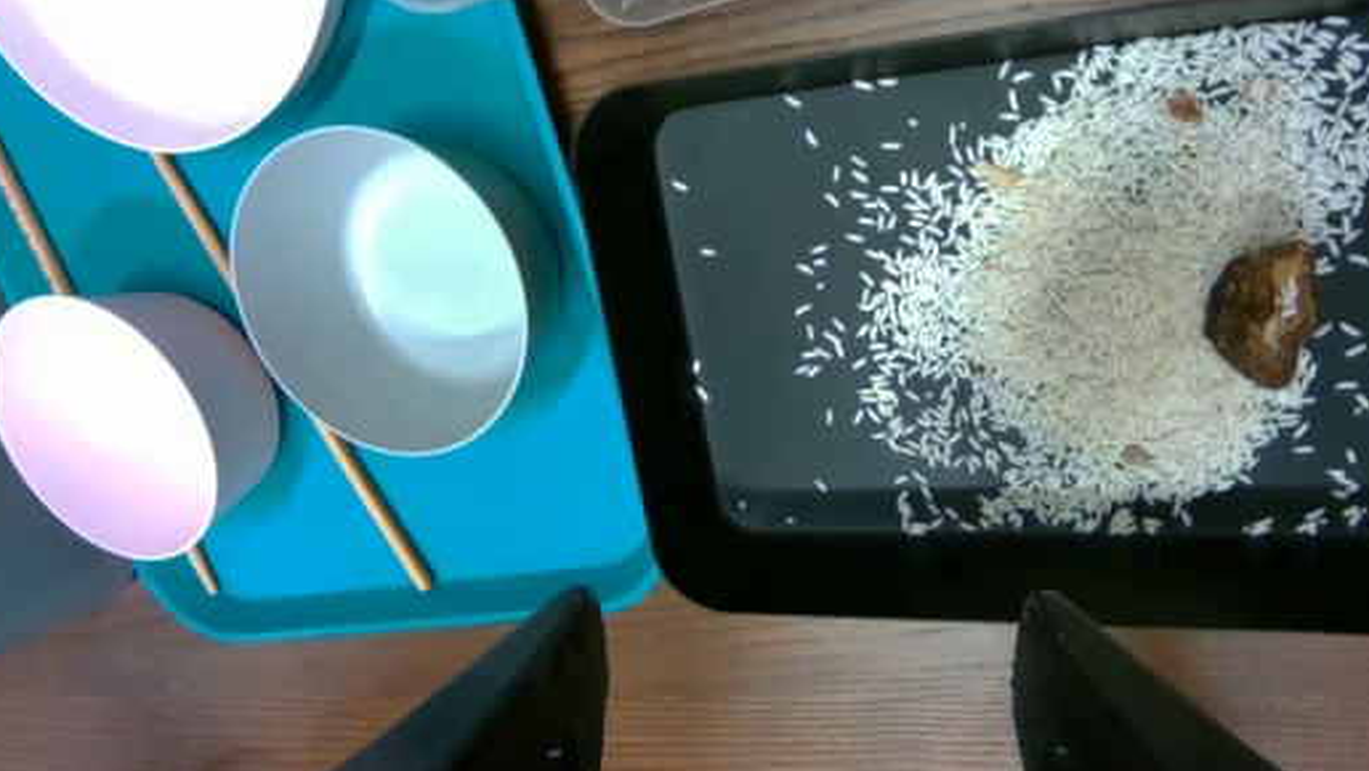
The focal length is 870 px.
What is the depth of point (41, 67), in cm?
34.2
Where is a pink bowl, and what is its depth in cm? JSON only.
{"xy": [131, 394], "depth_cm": 38.4}
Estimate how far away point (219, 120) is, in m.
0.333
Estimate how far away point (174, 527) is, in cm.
37.5
